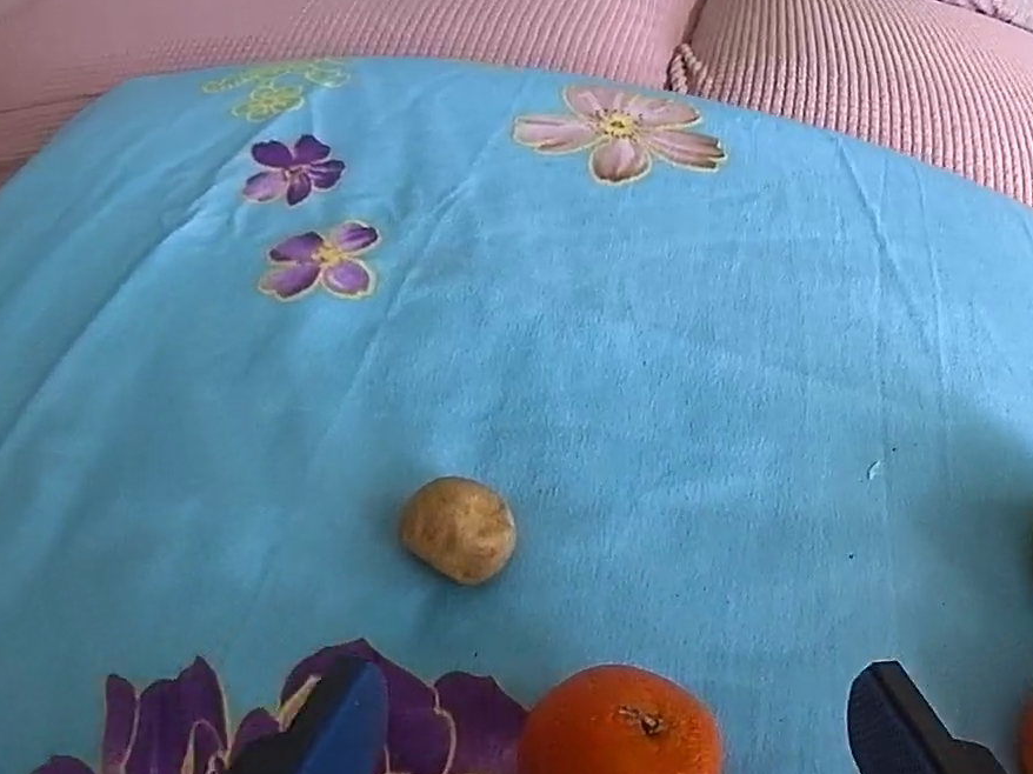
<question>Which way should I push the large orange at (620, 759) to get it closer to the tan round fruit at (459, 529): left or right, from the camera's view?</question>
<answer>Left</answer>
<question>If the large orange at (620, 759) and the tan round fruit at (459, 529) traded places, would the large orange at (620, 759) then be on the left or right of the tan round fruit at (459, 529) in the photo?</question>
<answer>Left</answer>
